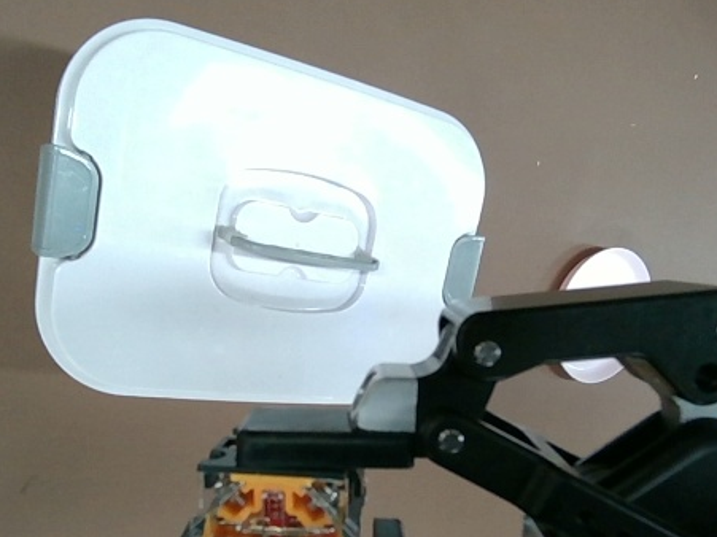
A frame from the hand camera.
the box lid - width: 317 mm
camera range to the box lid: 393 mm
